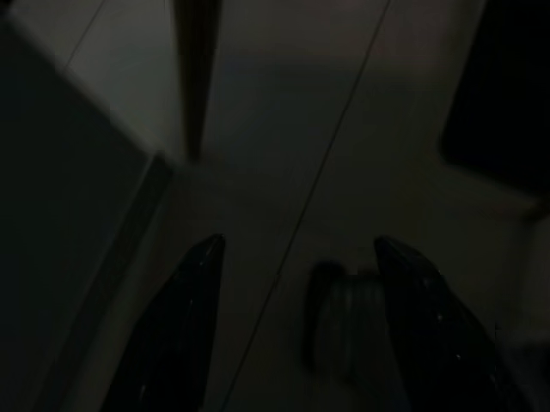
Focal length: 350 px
**Question:** From this vantage point, how far off is the surface at 145,221, in centimeters? Return JSON.
**Answer:** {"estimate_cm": 62.8}

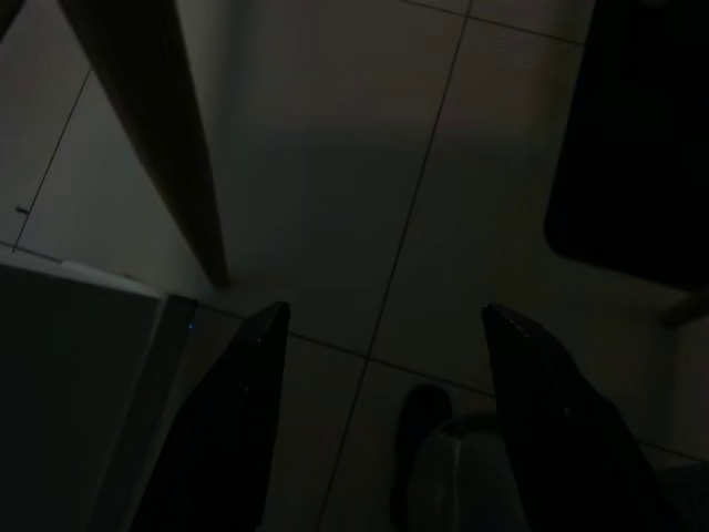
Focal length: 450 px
**Question:** From this vantage point, how far off is the surface at 141,135, in centimeters? Return JSON.
**Answer:** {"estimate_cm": 25.0}

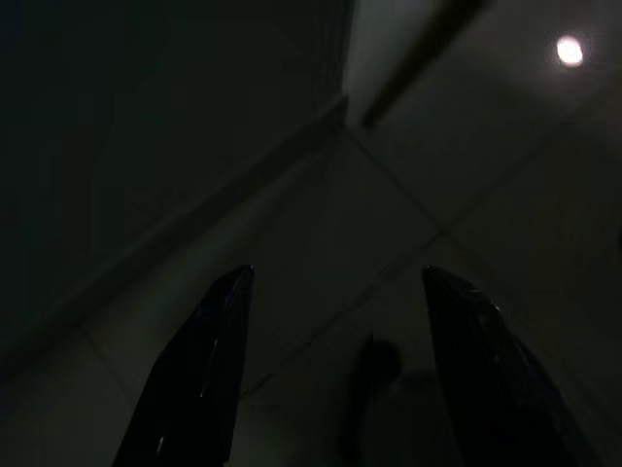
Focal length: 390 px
**Question:** From this vantage point, how far off is the surface at 153,232, in centimeters? Return JSON.
**Answer:** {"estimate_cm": 60.0}

